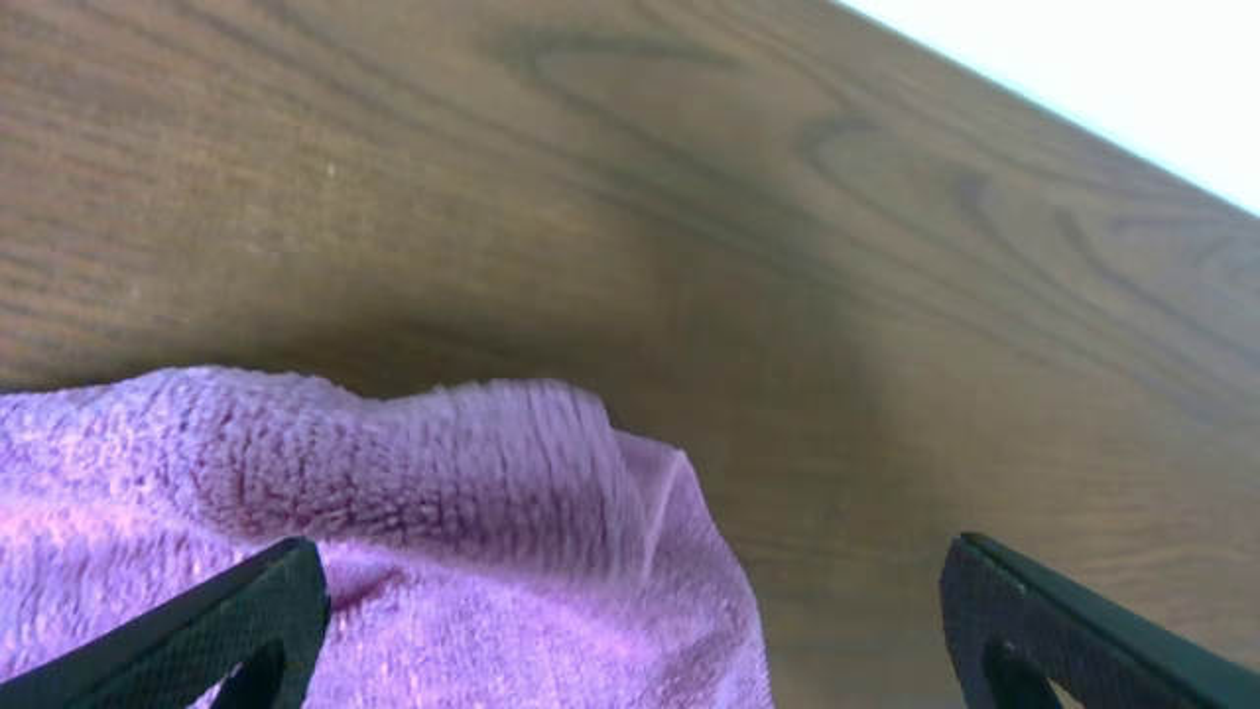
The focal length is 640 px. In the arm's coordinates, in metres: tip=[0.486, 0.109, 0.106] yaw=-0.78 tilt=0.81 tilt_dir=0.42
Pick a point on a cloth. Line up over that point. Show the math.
Cloth: at (540, 583)
Going straight down, the gripper lands at: (516, 572)
Offset right in the image ≈ 0.007 m
Offset up in the image ≈ -0.003 m
Image right, in the arm's axes = (cos(yaw), sin(yaw)) = (cos(-0.78), sin(-0.78)) = (0.711, -0.703)
Image up, in the arm's axes = (-sin(yaw), cos(yaw)) = (0.703, 0.711)
Move = offset right · image right + offset up · image up = 0.007 · (0.711, -0.703) + (-0.003) · (0.703, 0.711) = (0.003, -0.007) m
Goal = tip + move = (0.486, 0.109) + (0.003, -0.007) = (0.489, 0.102) m
Distance to move = √(0.003² + (-0.007)²) = 0.008 m
Lined up before the move (within 0.02 m)? 0.008 < 0.02, so yes
